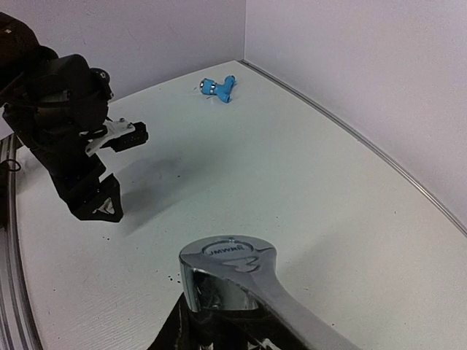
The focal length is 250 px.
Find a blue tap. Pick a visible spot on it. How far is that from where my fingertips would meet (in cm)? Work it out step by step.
Where the fingertips would meet: pixel (233, 301), depth ≈ 9.4 cm
Blue tap: pixel (208, 87), depth ≈ 59.0 cm
Ahead = object depth - fingertip depth = 59.0 - 9.4 = 49.6 cm
Right of the fingertips ≈ -5.1 cm
Down from the fingertips ≈ -26.8 cm
Distance = sqrt(ahead^2 + right^2 + down^2) = sqrt(49.6^2 + (-5.1)^2 + (-26.8)^2) = 56.6 cm
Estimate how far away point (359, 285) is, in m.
0.307
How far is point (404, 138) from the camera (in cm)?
44.9
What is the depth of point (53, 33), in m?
0.413
